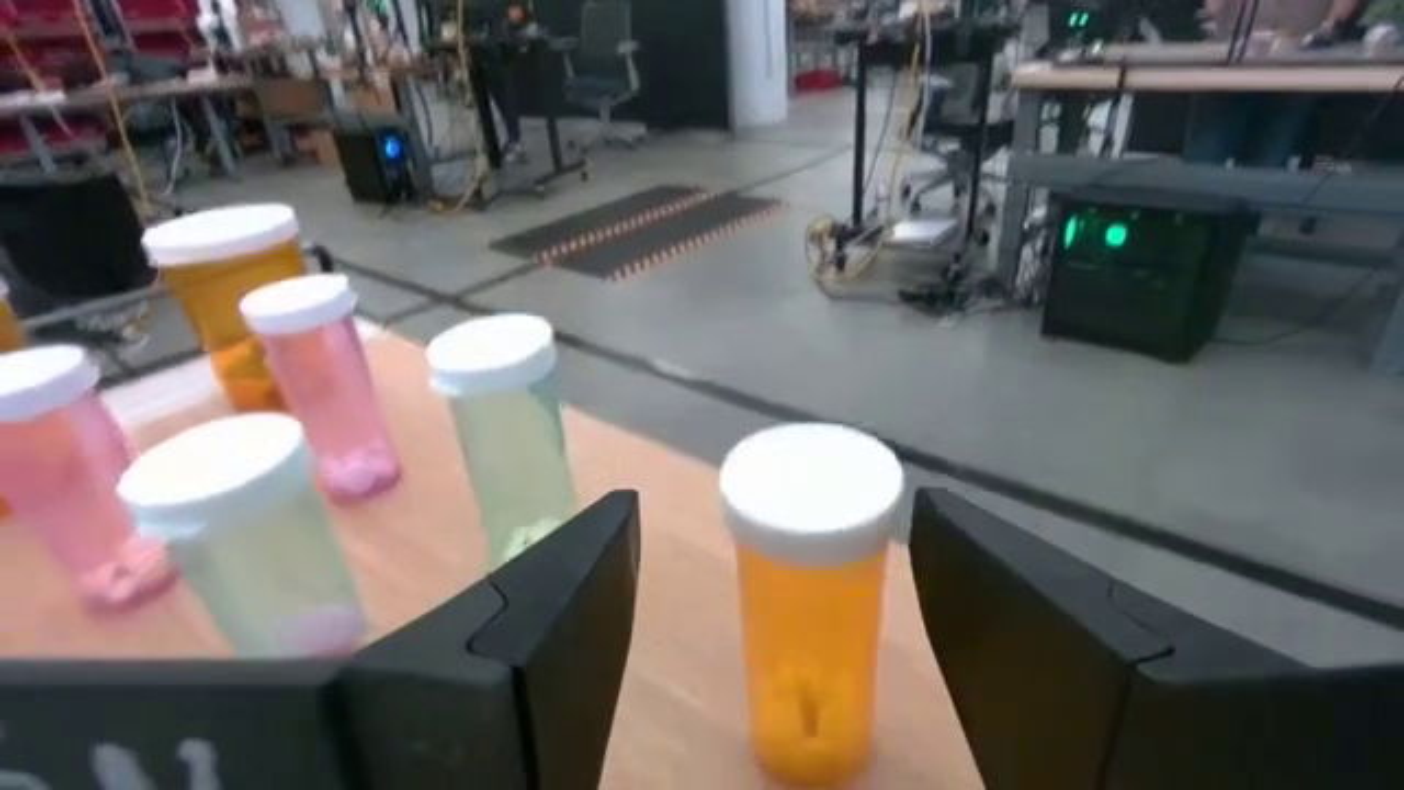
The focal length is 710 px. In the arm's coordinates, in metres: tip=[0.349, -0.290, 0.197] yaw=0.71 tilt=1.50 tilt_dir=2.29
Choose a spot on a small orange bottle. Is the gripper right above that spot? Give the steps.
Small orange bottle: pixel (810, 597)
Spot straight below the gripper: (779, 519)
Offset right in the picture ≈ 0.003 m
Offset up in the picture ≈ -0.008 m
Picture right, in the arm's axes = (cos(yaw), sin(yaw)) = (cos(0.71), sin(0.71)) = (0.758, 0.652)
Picture up, in the arm's axes = (-sin(yaw), cos(yaw)) = (-0.652, 0.758)
Move = offset right · picture right + offset up · picture up = 0.003 · (0.758, 0.652) + (-0.008) · (-0.652, 0.758) = (0.007, -0.004) m
New position = tip + move = (0.349, -0.290) + (0.007, -0.004) = (0.356, -0.294) m
Length of the move = √(0.007² + (-0.004)²) = 0.008 m
Lined up (within 0.02 m)? 0.008 < 0.02, so yes
